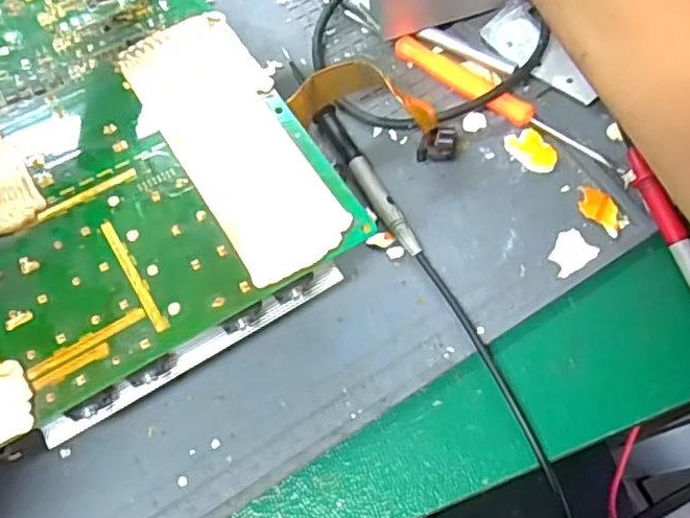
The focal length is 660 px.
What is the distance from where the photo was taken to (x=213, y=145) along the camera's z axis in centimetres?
26.3

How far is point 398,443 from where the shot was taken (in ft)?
0.88

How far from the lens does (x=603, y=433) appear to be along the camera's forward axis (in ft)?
0.87

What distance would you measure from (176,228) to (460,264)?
0.12 meters

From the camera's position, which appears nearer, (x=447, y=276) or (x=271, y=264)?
(x=271, y=264)

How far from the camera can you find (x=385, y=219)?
298mm

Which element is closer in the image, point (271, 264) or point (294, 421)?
point (271, 264)

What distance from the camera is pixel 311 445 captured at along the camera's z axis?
0.27 meters

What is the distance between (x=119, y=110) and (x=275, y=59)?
0.10 metres

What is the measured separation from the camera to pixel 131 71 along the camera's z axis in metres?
0.28

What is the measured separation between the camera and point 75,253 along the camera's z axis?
0.792 feet

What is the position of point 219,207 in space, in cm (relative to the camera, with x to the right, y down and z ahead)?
(-4.8, -2.0, 25.1)

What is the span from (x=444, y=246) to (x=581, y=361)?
76 millimetres

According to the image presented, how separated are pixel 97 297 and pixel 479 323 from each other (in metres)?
0.15

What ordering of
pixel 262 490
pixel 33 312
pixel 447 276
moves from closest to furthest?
1. pixel 33 312
2. pixel 262 490
3. pixel 447 276

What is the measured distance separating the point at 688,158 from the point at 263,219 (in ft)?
0.53

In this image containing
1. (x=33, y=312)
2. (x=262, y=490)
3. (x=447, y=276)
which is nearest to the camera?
(x=33, y=312)

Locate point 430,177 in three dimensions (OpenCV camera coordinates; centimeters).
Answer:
(4.1, -3.9, 31.3)

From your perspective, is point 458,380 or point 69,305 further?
point 458,380

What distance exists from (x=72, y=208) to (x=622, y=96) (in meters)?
0.22

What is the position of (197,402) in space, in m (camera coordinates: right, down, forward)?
(-0.062, 0.061, 0.276)

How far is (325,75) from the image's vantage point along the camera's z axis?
291 mm

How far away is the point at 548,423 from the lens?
0.27 m
